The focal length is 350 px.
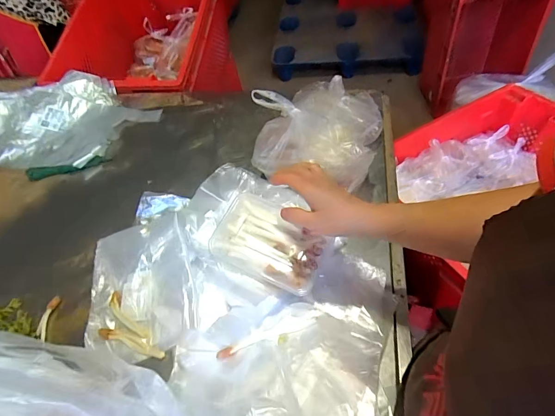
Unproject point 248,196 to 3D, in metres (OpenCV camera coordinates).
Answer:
(-0.047, -0.019, 0.569)

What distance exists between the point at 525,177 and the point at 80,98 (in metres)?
1.169

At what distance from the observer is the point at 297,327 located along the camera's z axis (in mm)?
470

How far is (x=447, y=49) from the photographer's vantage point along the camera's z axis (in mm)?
1652

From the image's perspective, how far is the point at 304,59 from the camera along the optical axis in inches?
82.25

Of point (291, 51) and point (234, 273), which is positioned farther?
point (291, 51)

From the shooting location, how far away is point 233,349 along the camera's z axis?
1.500ft

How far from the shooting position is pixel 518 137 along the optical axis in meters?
1.042

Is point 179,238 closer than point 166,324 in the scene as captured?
No

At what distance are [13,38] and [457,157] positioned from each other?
1.456m

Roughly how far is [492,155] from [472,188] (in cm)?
14.0

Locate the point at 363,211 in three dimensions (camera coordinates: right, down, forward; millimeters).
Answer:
(100, 4, 410)

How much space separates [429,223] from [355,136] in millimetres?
240

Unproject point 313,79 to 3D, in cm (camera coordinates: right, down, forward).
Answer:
(23.0, -82.5, 227.0)

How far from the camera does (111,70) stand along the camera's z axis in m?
1.453

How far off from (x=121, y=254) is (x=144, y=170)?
0.196 meters

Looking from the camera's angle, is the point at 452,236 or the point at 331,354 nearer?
the point at 452,236

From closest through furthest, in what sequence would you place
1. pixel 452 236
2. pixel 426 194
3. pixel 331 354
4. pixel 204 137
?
pixel 452 236
pixel 331 354
pixel 204 137
pixel 426 194

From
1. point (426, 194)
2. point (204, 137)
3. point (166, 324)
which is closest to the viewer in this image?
point (166, 324)

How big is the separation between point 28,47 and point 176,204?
1015 mm

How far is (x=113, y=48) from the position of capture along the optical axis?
137.8 cm

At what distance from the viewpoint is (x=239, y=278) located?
0.503 meters

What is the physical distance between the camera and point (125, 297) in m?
0.527
